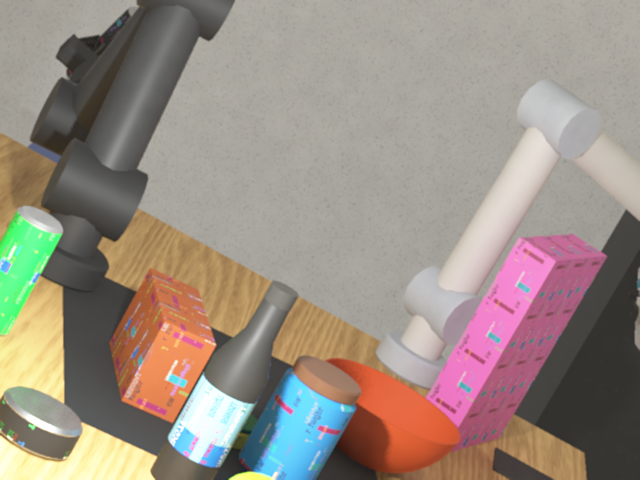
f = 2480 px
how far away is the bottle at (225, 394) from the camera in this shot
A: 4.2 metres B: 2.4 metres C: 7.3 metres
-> B: 2.4 metres
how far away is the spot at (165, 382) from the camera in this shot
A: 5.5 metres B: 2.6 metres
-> B: 2.6 metres
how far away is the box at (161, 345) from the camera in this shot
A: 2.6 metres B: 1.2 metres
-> A: 2.6 metres
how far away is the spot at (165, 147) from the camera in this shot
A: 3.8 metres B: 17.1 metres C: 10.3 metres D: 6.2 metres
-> D: 6.2 metres
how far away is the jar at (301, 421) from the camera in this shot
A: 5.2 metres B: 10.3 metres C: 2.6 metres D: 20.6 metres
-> C: 2.6 metres
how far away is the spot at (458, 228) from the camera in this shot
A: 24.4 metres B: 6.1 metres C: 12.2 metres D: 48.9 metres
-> B: 6.1 metres
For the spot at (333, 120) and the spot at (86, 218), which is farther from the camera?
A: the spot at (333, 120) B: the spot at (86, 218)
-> A: the spot at (333, 120)
